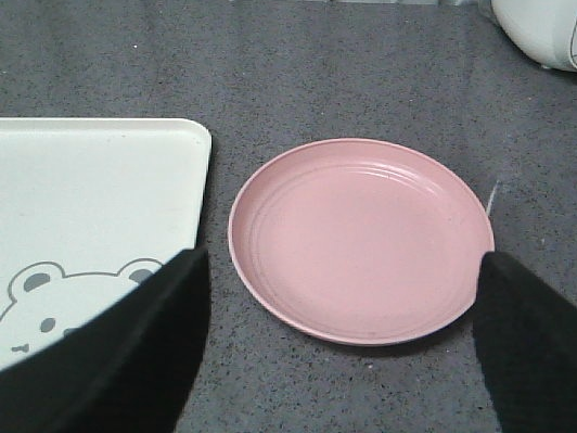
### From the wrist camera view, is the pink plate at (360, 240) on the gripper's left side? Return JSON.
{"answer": false}

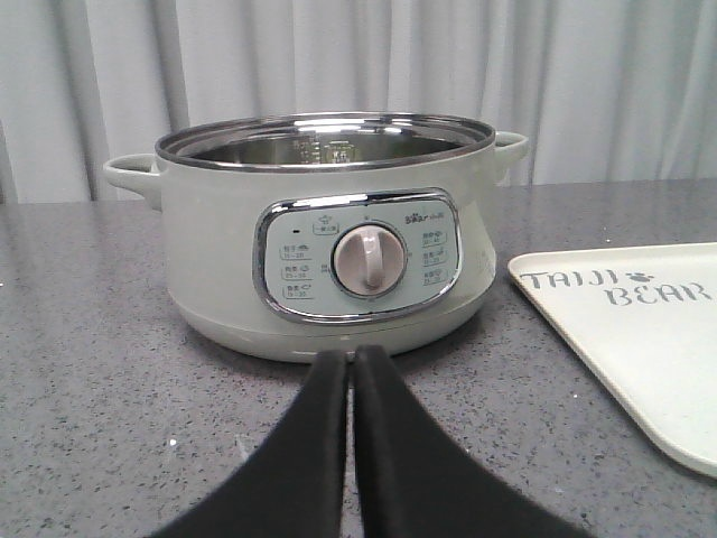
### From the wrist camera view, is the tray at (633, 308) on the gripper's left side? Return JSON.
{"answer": false}

